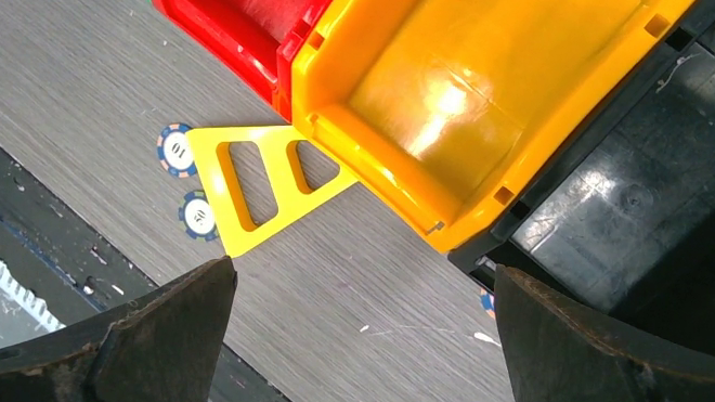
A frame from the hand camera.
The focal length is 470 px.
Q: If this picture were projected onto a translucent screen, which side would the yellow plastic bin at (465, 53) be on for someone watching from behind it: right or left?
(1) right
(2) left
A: 2
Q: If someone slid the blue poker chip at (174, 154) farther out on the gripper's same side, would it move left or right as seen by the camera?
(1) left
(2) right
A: 1
